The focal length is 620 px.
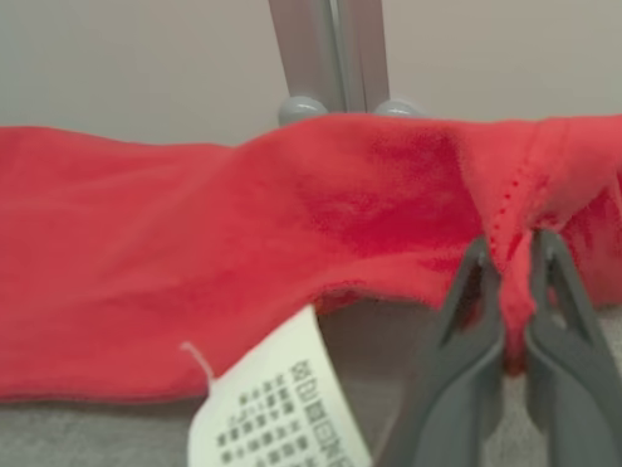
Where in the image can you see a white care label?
(272,436)

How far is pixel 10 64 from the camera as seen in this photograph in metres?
0.522

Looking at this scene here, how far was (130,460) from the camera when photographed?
0.142 metres

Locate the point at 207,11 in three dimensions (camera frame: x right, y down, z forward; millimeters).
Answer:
(-67, -149, 442)

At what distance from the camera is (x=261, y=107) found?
48.3 centimetres

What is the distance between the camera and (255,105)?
0.483 meters

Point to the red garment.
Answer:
[3, 253]

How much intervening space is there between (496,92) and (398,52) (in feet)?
0.240

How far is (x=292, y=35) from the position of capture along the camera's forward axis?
436 mm

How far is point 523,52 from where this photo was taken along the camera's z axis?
0.389 m

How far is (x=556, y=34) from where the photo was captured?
37.4 cm

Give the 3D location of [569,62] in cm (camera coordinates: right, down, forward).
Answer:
(16.9, -11.4, 38.2)

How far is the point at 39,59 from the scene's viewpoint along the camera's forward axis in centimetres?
51.0
